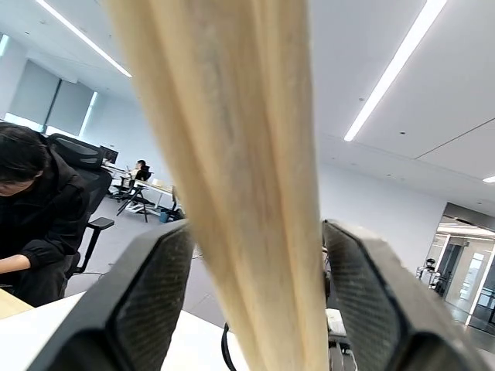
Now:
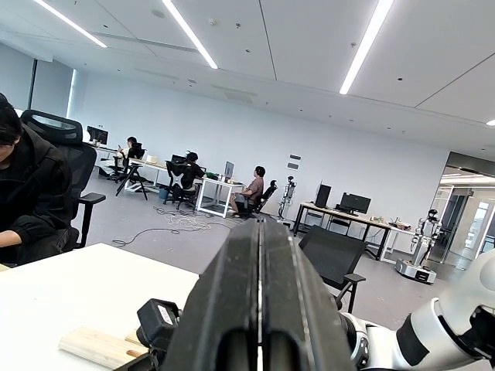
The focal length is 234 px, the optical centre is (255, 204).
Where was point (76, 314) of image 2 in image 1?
out of view
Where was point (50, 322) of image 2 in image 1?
out of view
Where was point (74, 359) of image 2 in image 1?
out of view
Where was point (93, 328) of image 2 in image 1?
out of view
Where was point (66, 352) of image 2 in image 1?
out of view
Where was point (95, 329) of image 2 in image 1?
out of view
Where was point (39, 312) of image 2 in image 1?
out of view
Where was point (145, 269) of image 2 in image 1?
hidden
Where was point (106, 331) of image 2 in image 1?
out of view
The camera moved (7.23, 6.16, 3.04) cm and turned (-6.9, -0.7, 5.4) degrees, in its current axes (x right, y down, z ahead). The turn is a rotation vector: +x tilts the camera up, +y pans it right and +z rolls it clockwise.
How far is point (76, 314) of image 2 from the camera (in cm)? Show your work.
Match in image 1: out of view, so can't triangulate
Depth by eye ≈ 40.1 cm
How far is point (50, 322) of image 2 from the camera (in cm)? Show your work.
Match in image 1: out of view, so can't triangulate
Depth by eye ≈ 36.7 cm
